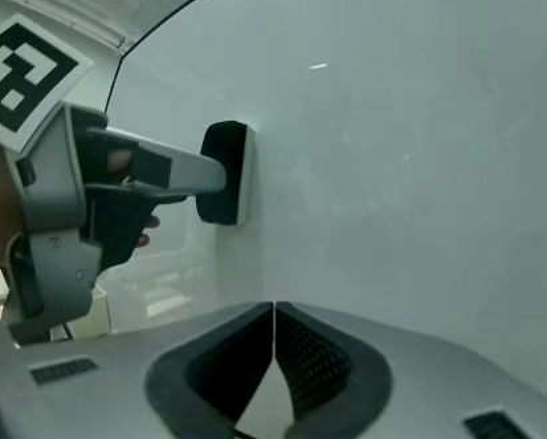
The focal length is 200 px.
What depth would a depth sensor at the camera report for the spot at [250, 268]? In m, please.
0.213 m
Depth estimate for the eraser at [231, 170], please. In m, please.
0.193 m
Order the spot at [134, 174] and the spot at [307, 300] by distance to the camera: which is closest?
The spot at [134, 174]
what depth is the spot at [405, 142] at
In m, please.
0.150 m
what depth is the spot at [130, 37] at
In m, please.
1.161 m
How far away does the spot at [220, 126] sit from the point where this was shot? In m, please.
0.198 m
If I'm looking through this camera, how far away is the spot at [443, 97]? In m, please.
0.132 m
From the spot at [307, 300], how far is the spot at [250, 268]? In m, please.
0.068 m
